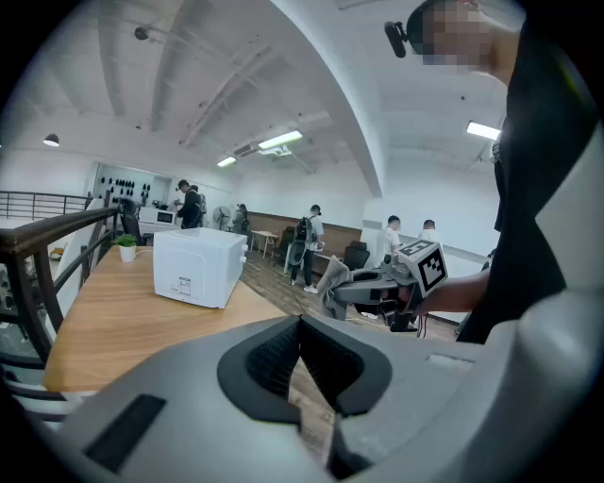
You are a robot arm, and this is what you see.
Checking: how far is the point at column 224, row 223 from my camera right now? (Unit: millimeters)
Estimated at 5671 mm.
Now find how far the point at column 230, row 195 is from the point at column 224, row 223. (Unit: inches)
It's about 48.3 in.
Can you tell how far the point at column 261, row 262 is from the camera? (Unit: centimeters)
Close to 376.5 cm.
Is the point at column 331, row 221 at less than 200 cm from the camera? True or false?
False.
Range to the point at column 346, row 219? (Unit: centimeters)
Depth: 332.9 cm.
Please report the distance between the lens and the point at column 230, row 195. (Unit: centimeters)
That's 569.9 cm.
